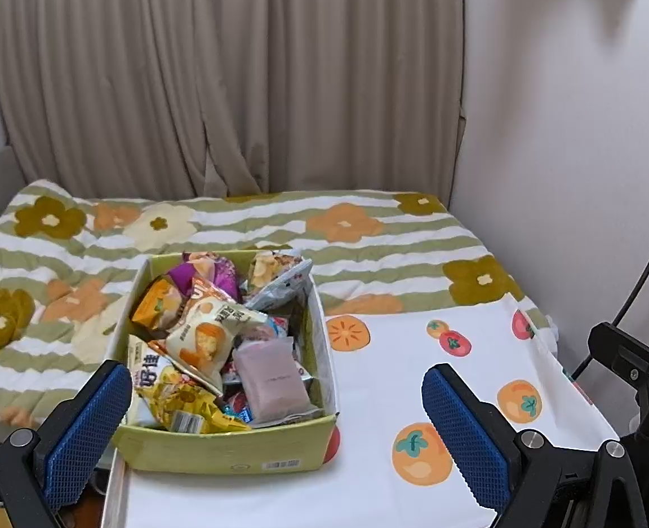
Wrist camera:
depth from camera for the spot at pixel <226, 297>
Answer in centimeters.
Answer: Approximately 40 cm
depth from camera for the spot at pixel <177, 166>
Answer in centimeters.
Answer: Approximately 142 cm
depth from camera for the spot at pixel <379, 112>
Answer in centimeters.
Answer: Approximately 148 cm
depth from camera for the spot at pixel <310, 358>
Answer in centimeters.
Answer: Approximately 43 cm
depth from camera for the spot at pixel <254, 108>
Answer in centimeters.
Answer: Approximately 133 cm
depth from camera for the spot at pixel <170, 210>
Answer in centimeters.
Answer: Approximately 124 cm
